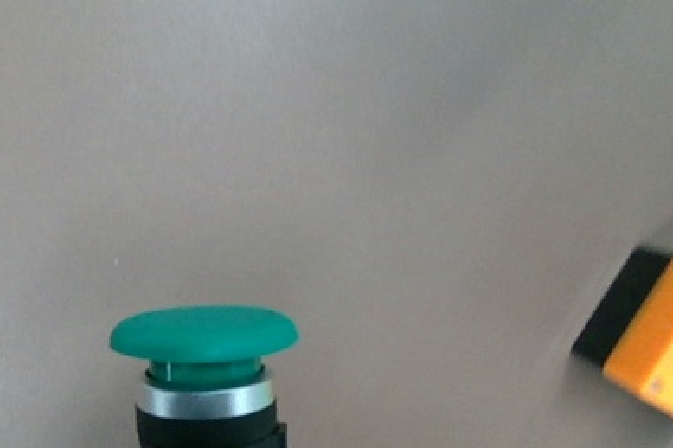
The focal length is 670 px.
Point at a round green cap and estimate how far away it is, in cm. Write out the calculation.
Location: (192, 346)
Edge pixels: (113, 347), (286, 347)
Apparent span = 286 − 113 = 173 px
Physical span ≈ 3.4 cm
Depth = focal length × physical span / apparent span = 670 × 3.4 / 173 = 13.2 cm
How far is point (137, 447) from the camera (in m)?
0.365
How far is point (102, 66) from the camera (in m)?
0.323
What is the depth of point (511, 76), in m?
0.340
